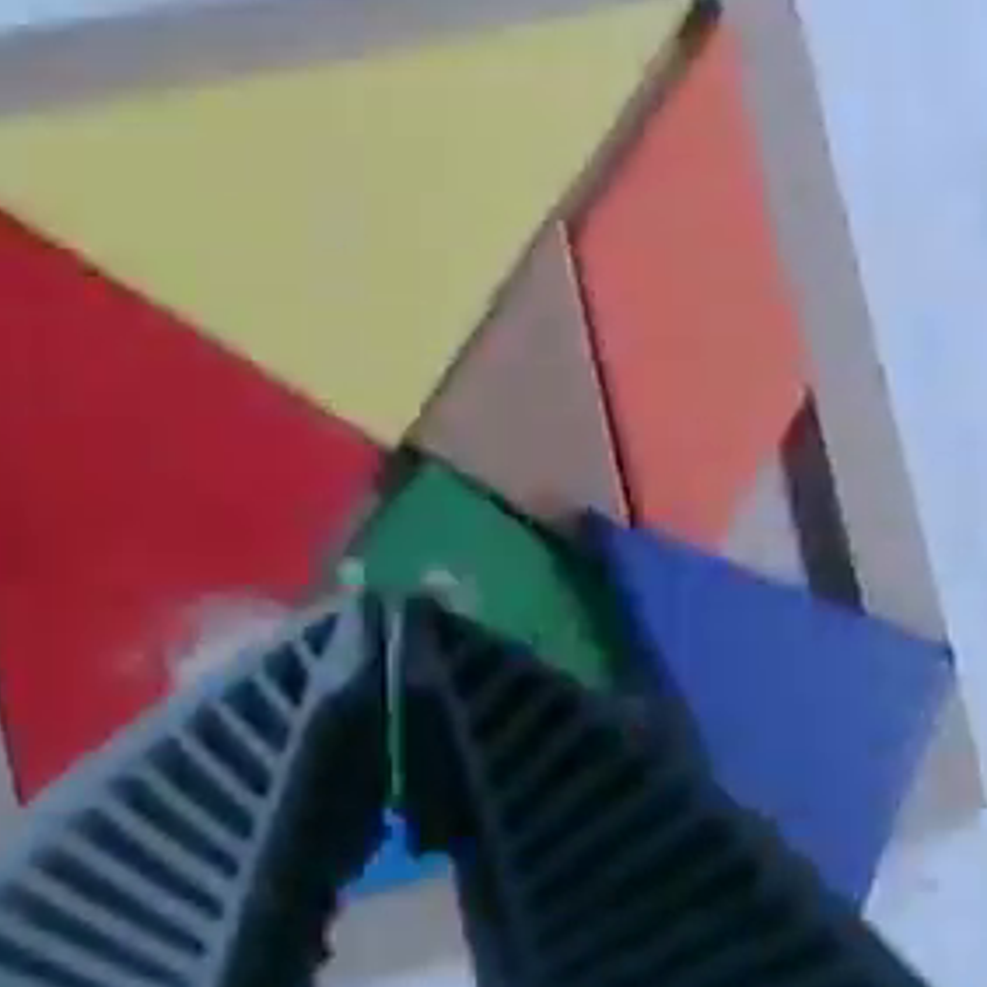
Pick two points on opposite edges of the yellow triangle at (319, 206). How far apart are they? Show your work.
Real size: about 4.4 cm
Endpoints: (295, 70), (358, 425)
Size in pixels = sqrt((358 - 295)^2 + (425 - 70)^2) = 361 px
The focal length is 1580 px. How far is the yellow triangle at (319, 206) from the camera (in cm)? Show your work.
Distance from the camera = focal length * real size / size in pixels = 1580 * 4.4 / 361 = 19.3 cm
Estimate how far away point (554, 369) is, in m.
0.191
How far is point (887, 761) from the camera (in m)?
0.185
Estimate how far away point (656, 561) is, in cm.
18.6
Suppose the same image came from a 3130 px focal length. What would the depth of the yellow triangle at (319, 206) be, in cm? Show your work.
Distance from the camera = focal length * real size / size in pixels = 3130 * 4.4 / 361 = 38.1 cm
